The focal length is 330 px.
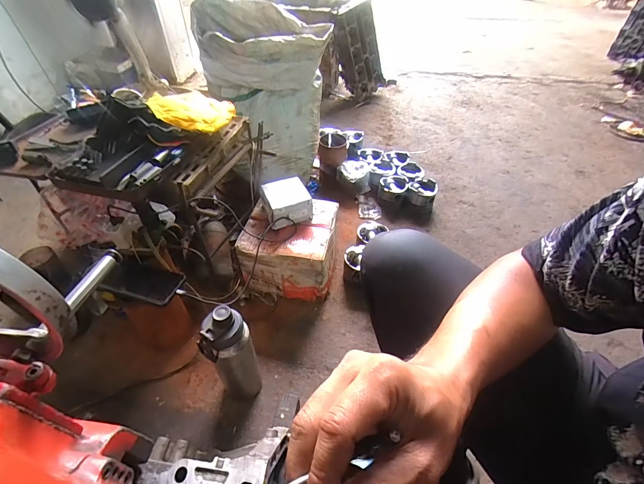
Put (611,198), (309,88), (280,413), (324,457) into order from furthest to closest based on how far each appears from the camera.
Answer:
(309,88), (280,413), (611,198), (324,457)

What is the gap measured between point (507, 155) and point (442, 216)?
53.1 cm

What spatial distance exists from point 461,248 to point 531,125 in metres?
0.928

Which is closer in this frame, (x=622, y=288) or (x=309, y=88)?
(x=622, y=288)

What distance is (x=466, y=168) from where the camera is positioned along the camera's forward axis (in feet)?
4.298

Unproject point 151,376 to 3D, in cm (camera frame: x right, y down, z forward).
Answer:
(-38.8, 30.5, 75.2)

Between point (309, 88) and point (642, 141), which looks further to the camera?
point (642, 141)

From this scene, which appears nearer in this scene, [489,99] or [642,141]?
[642,141]

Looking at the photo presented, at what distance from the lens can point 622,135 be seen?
1.494 metres

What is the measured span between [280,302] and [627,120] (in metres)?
1.842

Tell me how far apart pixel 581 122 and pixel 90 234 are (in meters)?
2.046

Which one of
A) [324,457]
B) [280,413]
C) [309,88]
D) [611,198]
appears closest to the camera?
[324,457]

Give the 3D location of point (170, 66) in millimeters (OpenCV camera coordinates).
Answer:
(-798, -923, 1743)

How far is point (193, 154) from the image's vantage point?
2.416ft

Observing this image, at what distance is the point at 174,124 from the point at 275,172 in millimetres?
502

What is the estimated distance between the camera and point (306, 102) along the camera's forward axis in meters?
1.105

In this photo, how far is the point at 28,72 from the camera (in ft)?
4.623

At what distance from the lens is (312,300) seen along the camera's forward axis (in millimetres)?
871

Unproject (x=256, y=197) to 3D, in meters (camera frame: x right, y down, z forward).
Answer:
(-0.185, -0.125, 0.933)

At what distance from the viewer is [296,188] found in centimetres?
84.9

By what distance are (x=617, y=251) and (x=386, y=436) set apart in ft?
0.778

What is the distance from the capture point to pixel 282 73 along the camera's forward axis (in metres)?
0.967

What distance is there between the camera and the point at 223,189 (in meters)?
1.189
